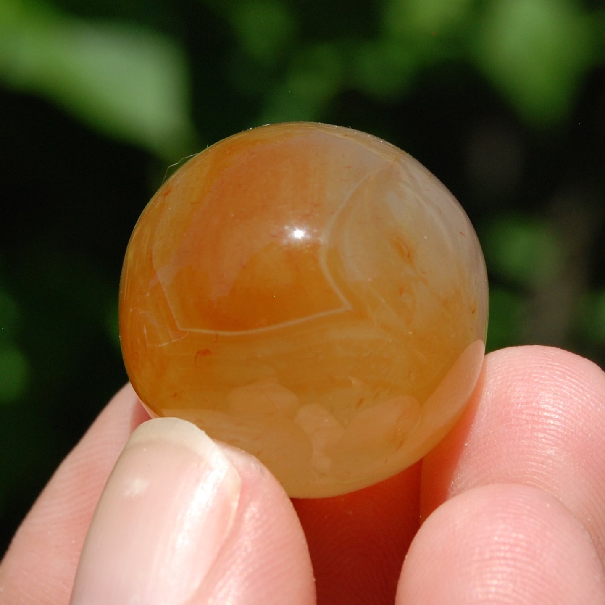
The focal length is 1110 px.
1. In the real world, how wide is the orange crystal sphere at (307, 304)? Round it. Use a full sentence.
From the image, the width of the orange crystal sphere at (307, 304) is estimated at 1 inch.
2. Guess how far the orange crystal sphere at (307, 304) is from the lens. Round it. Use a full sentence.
Seen from the camera, the orange crystal sphere at (307, 304) lies at a depth of 3 inches.
